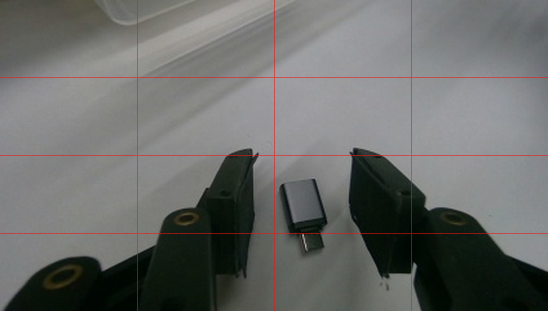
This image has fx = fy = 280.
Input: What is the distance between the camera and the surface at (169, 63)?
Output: 13.6 cm
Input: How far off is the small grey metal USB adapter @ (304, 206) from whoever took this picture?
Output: 10.7 cm
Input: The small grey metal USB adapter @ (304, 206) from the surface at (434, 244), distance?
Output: 5.2 cm
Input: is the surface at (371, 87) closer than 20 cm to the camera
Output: Yes
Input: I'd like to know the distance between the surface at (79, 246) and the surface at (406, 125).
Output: 14.8 cm
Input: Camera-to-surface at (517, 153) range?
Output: 14.3 cm
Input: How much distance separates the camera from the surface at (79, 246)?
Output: 9.4 cm
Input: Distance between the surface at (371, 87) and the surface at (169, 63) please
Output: 10.4 cm
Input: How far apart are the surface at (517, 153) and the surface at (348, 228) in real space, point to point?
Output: 10.5 cm
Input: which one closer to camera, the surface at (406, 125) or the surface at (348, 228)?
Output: The surface at (348, 228)
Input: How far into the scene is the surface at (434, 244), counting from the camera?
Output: 6.1 cm
